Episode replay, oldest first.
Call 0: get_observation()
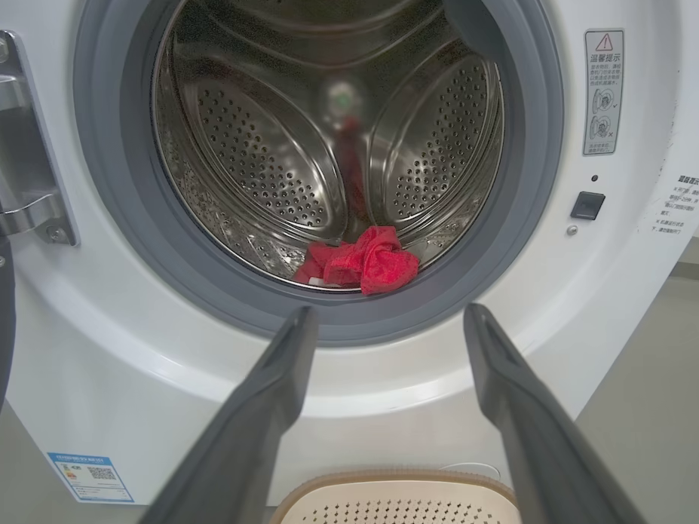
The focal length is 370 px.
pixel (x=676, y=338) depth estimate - 0.92 m
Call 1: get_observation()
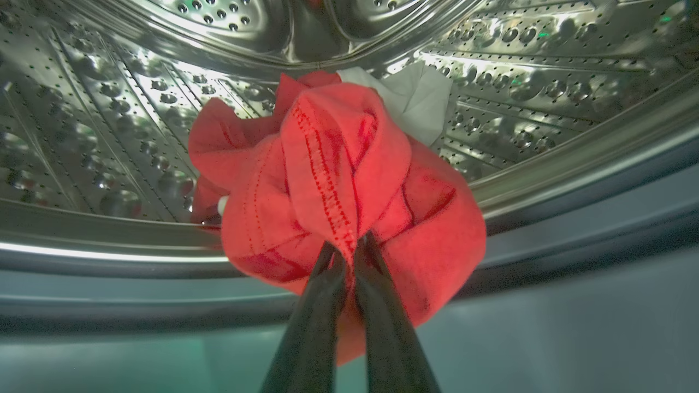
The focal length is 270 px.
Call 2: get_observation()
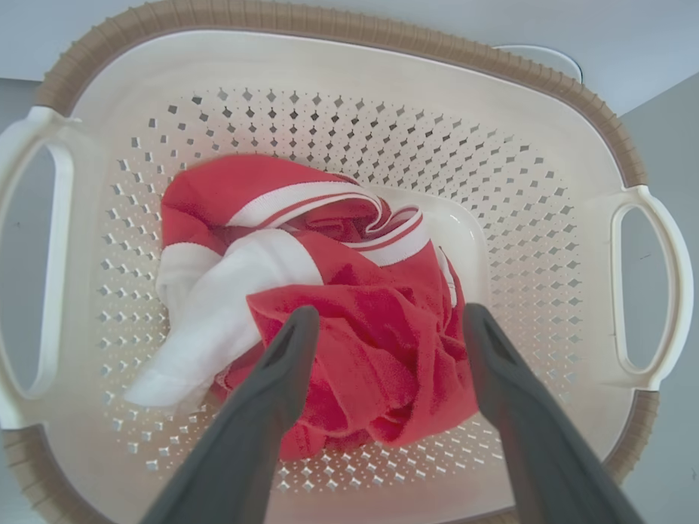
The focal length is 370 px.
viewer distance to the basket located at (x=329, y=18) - 0.20 m
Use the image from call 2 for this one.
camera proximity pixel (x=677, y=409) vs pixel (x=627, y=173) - Pixel (x=627, y=173)
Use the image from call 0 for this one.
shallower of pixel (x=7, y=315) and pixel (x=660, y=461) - Pixel (x=7, y=315)
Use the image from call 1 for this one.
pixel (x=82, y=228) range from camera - 0.12 m
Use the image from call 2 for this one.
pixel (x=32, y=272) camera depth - 0.28 m
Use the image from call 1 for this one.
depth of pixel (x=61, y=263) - 0.11 m
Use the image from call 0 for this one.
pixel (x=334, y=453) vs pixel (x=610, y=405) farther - Pixel (x=610, y=405)
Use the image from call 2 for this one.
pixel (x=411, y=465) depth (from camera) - 0.19 m
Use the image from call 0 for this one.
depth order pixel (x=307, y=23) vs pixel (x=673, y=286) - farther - Pixel (x=673, y=286)
